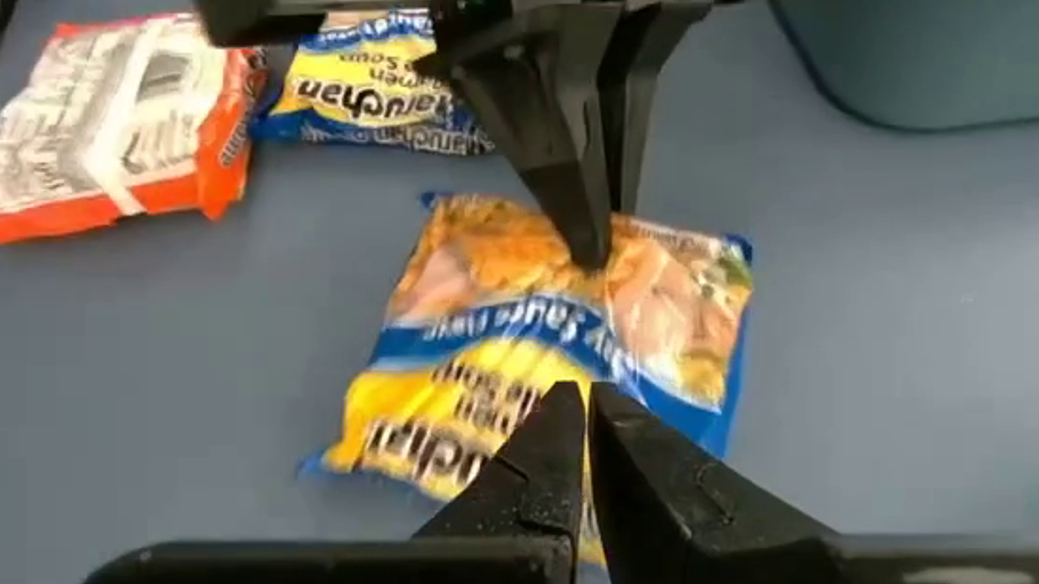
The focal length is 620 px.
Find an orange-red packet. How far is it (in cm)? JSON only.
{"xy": [114, 144], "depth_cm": 24.2}
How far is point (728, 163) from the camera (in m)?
0.282
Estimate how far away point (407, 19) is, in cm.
29.1
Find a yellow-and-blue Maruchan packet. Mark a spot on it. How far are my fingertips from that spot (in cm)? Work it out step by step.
Where the fingertips would meet: at (595, 415), depth ~ 10.9 cm
Yellow-and-blue Maruchan packet: at (509, 322), depth ~ 18.5 cm
Ahead = object depth - fingertip depth = 18.5 - 10.9 = 7.6 cm
Right of the fingertips ~ -1.9 cm
Down from the fingertips ~ -1.5 cm
Total distance = sqrt(ahead**2 + right**2 + down**2) = sqrt(7.6**2 + (-1.9)**2 + (-1.5)**2) = 8.0 cm
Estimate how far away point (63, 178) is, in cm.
23.7
